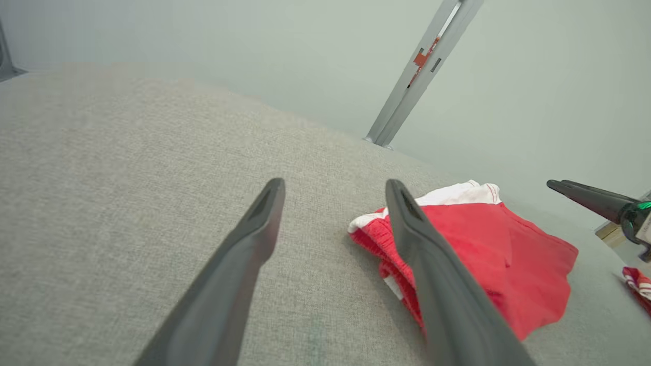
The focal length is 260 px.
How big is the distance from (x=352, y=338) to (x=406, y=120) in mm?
630

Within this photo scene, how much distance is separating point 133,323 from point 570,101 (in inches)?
37.53

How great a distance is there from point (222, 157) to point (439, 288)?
226 mm

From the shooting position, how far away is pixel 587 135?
2.284 ft

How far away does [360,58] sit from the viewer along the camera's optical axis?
1.956 ft

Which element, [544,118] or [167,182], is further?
[544,118]

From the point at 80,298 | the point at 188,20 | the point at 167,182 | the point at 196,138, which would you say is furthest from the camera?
the point at 188,20

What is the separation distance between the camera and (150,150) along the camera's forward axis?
0.720ft

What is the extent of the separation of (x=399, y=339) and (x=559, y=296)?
0.186m

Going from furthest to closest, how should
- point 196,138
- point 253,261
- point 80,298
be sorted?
1. point 196,138
2. point 80,298
3. point 253,261

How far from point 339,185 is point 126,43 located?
2.246ft

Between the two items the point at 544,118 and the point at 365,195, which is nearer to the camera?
the point at 365,195

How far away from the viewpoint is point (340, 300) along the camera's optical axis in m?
0.184

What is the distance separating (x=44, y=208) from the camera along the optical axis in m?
0.155

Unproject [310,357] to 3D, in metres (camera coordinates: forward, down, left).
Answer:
(0.153, 0.105, 0.009)

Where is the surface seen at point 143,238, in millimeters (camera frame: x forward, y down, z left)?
(165, 37, 119)

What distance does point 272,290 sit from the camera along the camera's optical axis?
0.563ft

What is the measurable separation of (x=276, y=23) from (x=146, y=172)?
501 millimetres

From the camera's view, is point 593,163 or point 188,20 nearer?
point 188,20

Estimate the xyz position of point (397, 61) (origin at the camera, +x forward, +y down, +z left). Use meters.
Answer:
(0.597, -0.295, -0.173)

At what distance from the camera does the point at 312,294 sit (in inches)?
7.08

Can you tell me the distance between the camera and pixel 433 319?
6.5 cm

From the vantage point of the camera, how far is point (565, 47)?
0.557m
